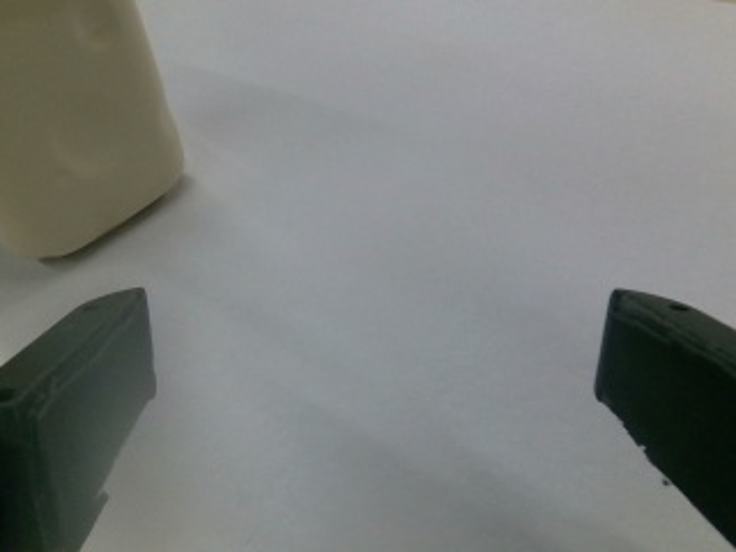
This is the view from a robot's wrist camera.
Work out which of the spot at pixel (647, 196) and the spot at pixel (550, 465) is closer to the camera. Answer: The spot at pixel (550, 465)
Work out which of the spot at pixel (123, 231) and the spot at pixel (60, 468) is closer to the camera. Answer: The spot at pixel (60, 468)
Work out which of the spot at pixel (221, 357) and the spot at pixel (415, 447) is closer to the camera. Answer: The spot at pixel (415, 447)
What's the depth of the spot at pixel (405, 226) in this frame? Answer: 194 millimeters
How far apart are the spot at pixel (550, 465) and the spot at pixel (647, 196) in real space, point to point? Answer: 122 millimeters
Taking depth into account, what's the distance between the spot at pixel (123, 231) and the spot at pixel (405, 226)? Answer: 115 millimeters
